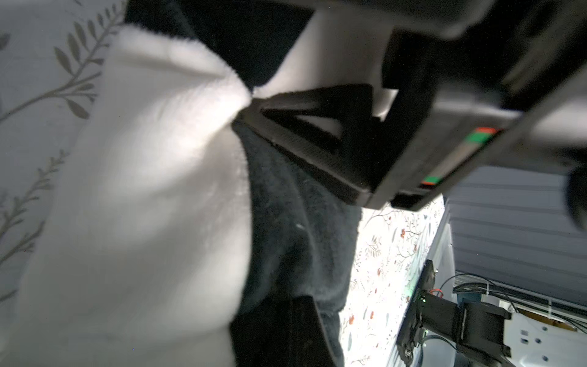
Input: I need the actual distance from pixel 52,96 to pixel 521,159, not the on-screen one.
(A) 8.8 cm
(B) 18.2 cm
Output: B
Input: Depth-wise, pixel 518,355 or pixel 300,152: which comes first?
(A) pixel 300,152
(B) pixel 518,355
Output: A
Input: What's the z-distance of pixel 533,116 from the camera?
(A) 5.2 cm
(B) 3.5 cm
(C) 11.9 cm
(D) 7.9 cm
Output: A
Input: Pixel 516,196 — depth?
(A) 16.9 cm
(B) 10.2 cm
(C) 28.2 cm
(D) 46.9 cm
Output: D
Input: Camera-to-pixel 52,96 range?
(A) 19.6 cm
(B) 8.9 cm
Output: B
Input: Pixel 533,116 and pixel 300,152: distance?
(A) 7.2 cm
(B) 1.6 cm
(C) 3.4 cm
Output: A
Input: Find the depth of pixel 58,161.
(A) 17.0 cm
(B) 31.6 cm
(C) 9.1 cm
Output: C
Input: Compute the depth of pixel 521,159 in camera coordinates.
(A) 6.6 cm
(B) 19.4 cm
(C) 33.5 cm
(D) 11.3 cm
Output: A
